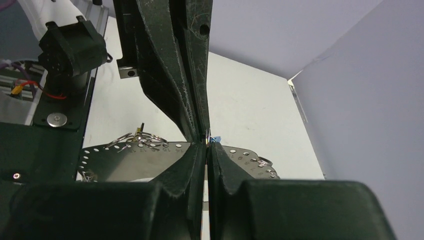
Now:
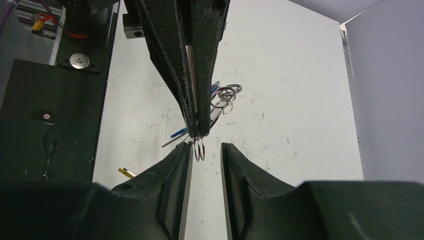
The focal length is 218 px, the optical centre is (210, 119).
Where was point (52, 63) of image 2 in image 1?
[28, 123]
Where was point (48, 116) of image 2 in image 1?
[19, 176]
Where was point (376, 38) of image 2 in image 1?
[317, 88]
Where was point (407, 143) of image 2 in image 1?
[364, 172]
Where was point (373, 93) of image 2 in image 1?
[326, 133]
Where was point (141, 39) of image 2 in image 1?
[117, 98]
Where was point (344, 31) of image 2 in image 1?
[292, 85]
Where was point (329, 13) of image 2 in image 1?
[277, 72]
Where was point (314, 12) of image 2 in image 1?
[265, 72]
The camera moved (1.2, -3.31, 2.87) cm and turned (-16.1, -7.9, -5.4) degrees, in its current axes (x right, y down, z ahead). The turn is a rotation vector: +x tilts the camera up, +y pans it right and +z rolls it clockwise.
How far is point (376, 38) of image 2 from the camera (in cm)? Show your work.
Same point in image 1: (317, 88)
Lens distortion: small
Without the rotation = (317, 88) rotated by (16.1, 7.9, 5.4) degrees = (375, 29)
Parallax in y = 29 − 38 = -9 px, too small to triangulate
Depth by eye ≈ 68.7 cm
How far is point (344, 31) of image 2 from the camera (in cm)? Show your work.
Same point in image 1: (292, 85)
Lens distortion: small
Without the rotation = (292, 85) rotated by (16.1, 7.9, 5.4) degrees = (344, 24)
Parallax in y = 24 − 31 = -7 px, too small to triangulate
Depth by eye ≈ 77.6 cm
